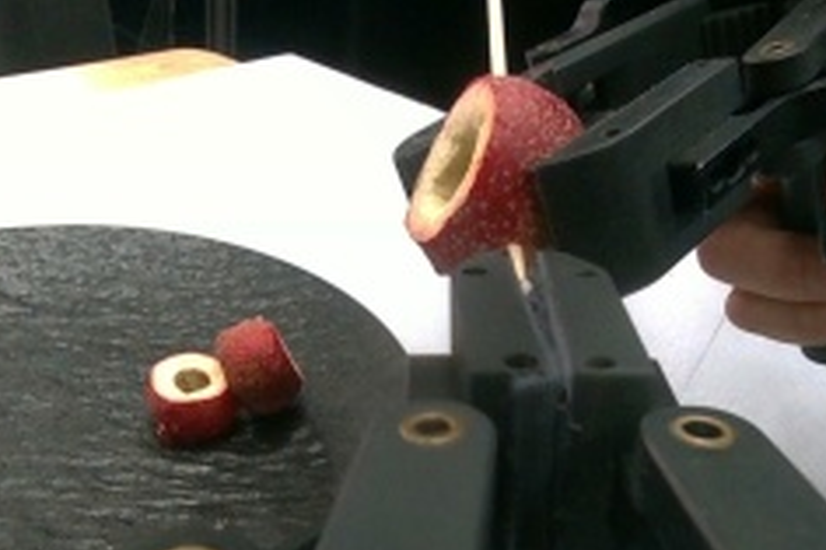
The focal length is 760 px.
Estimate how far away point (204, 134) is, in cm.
45.0
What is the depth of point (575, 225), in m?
0.115
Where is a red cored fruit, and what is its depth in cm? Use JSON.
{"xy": [253, 355], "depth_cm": 23.1}
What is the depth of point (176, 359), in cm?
24.0
